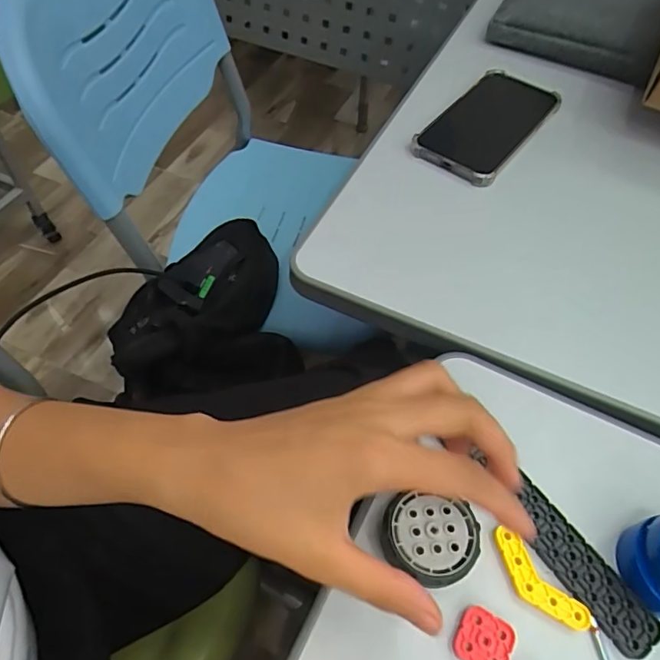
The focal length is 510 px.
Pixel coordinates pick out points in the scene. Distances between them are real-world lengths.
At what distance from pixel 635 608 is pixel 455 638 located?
0.311 feet

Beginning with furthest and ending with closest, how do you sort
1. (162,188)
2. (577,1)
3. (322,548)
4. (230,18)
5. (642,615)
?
(162,188), (230,18), (577,1), (642,615), (322,548)

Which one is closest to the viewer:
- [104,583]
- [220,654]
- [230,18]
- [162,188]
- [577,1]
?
[104,583]

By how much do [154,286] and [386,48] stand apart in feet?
2.859

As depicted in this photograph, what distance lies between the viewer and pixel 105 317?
1.101 m

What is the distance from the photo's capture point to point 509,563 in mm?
265

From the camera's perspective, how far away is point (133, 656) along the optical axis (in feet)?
1.530

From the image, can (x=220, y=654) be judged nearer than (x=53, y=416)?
No

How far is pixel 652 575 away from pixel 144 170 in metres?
0.668

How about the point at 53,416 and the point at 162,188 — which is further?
the point at 162,188

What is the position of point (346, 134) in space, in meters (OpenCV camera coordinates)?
(0.050, -0.607, 1.577)

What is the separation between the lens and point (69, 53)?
21.10 inches

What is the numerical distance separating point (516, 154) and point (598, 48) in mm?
205

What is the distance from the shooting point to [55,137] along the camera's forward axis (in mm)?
496

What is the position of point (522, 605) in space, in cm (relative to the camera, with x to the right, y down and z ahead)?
(9.8, 14.0, 25.5)

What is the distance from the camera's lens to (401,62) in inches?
48.64

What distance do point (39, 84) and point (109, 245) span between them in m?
0.777

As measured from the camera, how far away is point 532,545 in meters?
0.270

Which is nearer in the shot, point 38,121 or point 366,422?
point 366,422

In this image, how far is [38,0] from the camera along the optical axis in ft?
1.688

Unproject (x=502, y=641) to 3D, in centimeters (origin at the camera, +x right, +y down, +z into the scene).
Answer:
(8.3, 15.0, 24.2)

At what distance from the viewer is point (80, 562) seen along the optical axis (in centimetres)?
36.3

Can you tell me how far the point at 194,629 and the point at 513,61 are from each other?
671 millimetres
